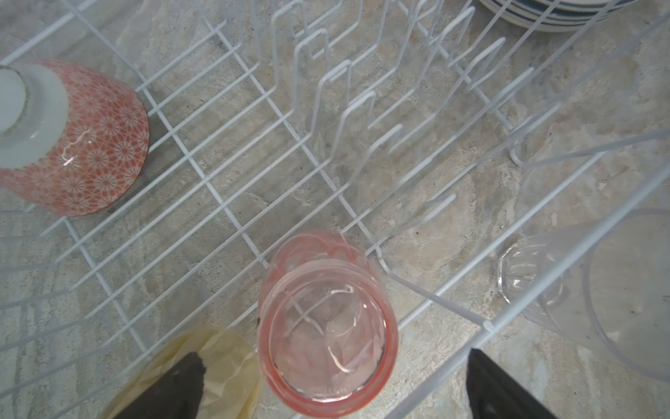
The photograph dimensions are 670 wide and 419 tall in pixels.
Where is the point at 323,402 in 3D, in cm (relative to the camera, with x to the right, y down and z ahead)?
(-0.5, 7.8, 10.9)

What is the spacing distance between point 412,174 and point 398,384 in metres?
0.169

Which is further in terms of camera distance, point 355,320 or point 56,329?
point 56,329

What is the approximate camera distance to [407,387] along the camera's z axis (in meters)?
0.211

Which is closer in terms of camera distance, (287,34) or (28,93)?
(28,93)

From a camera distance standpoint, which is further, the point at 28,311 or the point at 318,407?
the point at 28,311

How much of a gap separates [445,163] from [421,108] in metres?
0.054

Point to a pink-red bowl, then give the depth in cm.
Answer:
(58,141), 16.9 cm

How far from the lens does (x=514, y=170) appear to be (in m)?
0.240

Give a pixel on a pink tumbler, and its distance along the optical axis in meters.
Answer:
[326, 322], 0.113 meters

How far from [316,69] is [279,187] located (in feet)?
0.378

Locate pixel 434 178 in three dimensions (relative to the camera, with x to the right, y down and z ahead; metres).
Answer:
(0.090, -0.025, 0.239)

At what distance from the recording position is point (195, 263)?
0.226m

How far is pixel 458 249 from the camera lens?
0.752 feet

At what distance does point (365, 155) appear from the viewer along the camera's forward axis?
242 mm

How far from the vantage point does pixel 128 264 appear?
225 millimetres

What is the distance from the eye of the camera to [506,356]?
21.5cm

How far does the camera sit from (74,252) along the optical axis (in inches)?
8.94

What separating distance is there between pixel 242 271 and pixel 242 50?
0.201 m

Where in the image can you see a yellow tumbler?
(222, 364)
